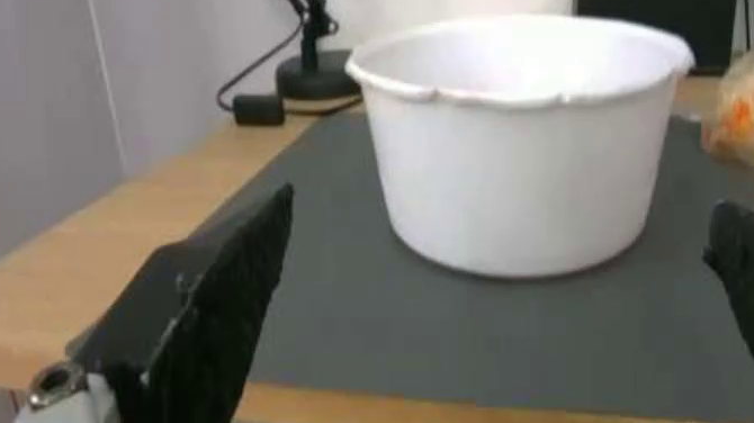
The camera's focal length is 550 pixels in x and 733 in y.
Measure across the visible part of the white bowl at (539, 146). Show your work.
True span ≈ 18.1 cm
Edges: (375, 146), (662, 146)
Apparent span = 662 − 375 = 287 px
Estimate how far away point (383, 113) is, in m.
0.333
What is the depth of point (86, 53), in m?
0.937
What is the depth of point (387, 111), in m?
0.329
